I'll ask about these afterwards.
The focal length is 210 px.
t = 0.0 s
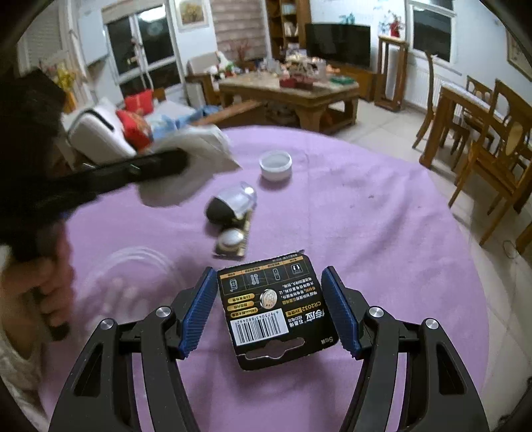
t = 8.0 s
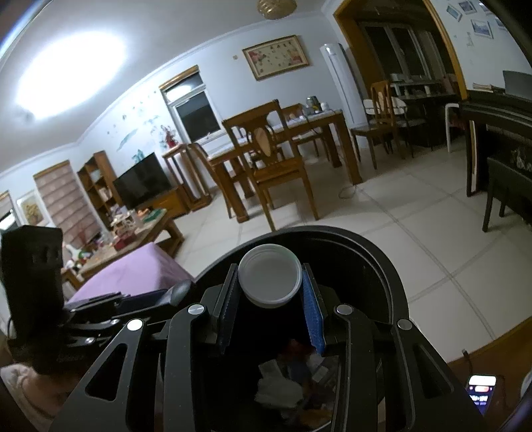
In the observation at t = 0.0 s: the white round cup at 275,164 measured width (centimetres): 4
